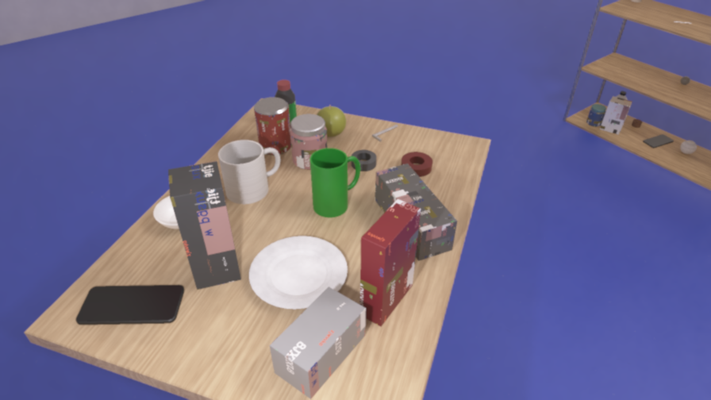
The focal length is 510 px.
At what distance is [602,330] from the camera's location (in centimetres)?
171.8

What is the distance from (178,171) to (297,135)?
33.7cm

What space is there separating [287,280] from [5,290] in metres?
1.520

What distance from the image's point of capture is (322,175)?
3.036 feet

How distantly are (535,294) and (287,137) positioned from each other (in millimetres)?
1159

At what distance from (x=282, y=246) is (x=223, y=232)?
0.145 m

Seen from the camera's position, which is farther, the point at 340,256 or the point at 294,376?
the point at 340,256

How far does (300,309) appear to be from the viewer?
32.27 inches

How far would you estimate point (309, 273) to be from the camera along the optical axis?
0.873 m

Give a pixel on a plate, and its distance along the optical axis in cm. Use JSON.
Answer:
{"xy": [297, 271], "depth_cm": 87.6}

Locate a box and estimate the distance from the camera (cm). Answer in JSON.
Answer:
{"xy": [388, 260], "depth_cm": 71.1}

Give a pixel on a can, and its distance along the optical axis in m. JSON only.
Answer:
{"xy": [273, 124], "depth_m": 1.096}

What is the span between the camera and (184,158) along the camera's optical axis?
8.145 feet

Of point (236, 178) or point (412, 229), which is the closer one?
point (412, 229)

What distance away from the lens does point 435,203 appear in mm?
910

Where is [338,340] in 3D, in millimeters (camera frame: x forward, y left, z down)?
(701, 23, 193)

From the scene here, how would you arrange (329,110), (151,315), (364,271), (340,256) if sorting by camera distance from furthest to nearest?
1. (329,110)
2. (340,256)
3. (151,315)
4. (364,271)

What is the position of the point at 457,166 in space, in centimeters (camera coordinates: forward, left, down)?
(112.1, -22.3, -7.4)

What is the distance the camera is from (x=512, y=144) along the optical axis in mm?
2588

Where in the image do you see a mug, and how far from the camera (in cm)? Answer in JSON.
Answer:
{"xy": [331, 181], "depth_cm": 93.3}

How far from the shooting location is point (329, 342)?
2.270 ft
